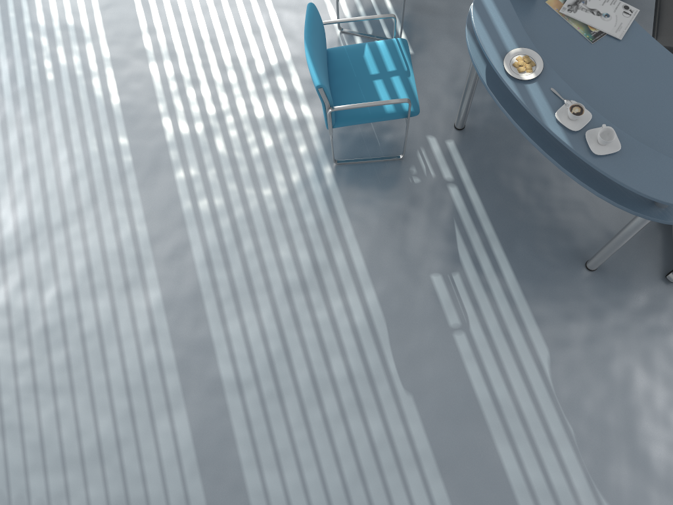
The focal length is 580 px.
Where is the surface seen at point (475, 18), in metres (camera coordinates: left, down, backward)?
(-0.59, -1.00, -2.48)

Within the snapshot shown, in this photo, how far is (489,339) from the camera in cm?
290

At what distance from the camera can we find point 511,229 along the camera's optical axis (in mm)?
3101

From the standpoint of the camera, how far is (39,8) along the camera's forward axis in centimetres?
379

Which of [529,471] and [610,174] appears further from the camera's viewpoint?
[529,471]

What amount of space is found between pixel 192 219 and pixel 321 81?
3.57 feet

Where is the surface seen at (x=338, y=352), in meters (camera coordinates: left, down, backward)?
(-0.01, 0.50, -2.91)

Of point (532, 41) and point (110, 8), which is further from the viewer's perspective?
point (110, 8)

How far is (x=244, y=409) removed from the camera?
283 centimetres

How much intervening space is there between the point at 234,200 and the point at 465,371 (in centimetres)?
153

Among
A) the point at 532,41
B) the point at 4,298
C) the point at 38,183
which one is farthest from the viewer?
the point at 38,183

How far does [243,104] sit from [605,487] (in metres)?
2.75

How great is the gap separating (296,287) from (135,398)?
0.96 metres

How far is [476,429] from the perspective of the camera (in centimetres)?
275

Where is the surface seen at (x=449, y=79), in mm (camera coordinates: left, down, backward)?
(-668, -1027, -3455)

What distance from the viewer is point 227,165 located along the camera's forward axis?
3.31m

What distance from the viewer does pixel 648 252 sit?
9.92 ft

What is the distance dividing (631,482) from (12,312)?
10.3 feet

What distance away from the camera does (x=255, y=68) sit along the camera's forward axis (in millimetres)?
3542

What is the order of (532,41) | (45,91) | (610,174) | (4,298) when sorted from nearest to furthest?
(610,174), (532,41), (4,298), (45,91)

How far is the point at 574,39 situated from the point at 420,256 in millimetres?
1239

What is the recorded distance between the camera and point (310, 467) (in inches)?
107

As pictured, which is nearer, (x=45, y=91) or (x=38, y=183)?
(x=38, y=183)
